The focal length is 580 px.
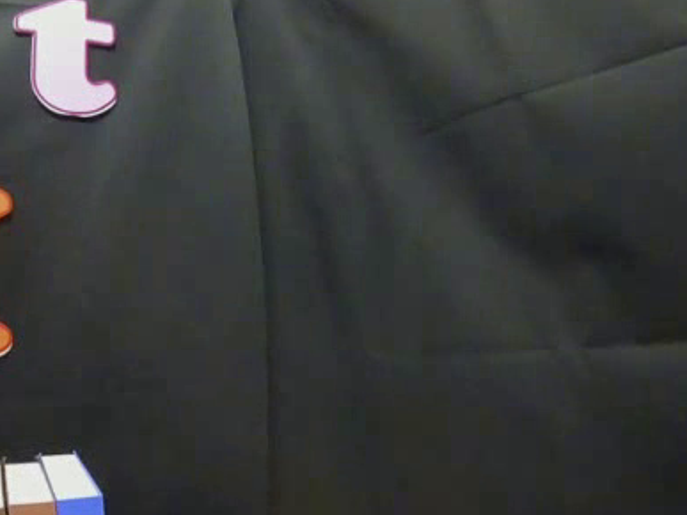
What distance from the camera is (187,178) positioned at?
105.9 centimetres

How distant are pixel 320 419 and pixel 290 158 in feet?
1.895

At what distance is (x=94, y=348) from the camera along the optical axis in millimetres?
898

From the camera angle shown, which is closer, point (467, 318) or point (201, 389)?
point (467, 318)

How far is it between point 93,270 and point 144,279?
97 millimetres

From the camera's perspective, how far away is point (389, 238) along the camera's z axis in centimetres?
94.3

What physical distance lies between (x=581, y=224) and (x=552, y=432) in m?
0.296

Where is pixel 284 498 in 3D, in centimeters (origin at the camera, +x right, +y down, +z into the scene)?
(-8.4, 53.4, 103.5)

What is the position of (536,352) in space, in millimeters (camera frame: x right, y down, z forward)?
(272, 134, 735)

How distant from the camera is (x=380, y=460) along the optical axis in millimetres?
887

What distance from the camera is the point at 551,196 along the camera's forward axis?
742 mm

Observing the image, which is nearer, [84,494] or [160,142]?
[84,494]

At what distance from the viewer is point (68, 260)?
89.4cm

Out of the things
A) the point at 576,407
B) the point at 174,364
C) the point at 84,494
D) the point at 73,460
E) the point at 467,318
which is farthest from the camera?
the point at 174,364

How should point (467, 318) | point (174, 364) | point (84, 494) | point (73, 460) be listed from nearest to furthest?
point (84, 494), point (73, 460), point (467, 318), point (174, 364)

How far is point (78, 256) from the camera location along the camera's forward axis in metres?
0.906

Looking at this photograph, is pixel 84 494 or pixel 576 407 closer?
pixel 84 494

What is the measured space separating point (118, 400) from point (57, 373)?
12.3cm

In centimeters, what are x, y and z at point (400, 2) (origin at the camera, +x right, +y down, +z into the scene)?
(14.5, -51.3, 95.0)

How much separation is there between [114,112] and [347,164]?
1.491 ft

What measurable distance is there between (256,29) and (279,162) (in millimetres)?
396

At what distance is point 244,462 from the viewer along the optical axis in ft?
3.398

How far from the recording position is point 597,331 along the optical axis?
679mm
